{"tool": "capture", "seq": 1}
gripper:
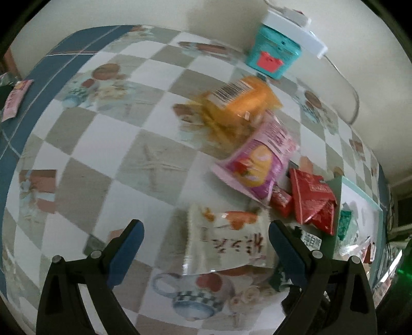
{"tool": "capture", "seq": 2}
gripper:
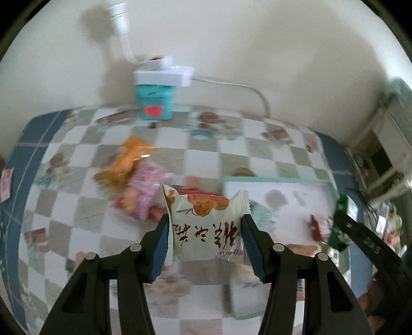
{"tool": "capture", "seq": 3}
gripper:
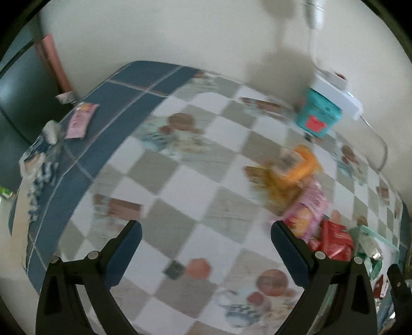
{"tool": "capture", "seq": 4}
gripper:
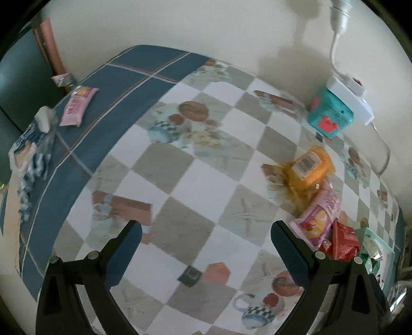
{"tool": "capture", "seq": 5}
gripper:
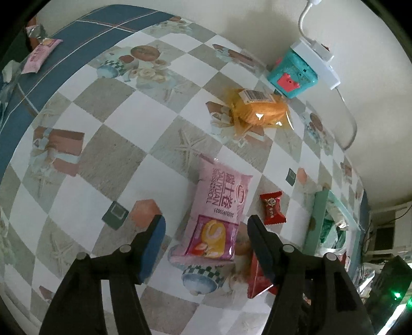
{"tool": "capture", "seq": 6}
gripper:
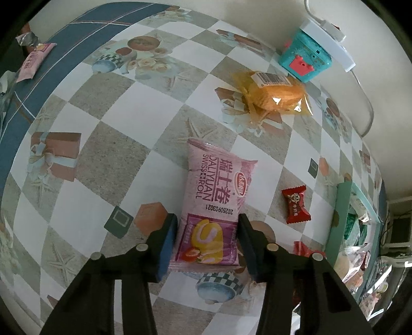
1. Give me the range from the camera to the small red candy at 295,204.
150 millimeters
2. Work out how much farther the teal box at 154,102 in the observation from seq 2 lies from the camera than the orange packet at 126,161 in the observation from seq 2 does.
53 millimeters
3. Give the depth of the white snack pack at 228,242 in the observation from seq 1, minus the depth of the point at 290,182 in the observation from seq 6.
-46 millimeters
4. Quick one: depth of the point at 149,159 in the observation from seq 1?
148 millimeters
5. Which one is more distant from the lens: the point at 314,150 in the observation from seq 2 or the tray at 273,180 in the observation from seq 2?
the point at 314,150 in the observation from seq 2
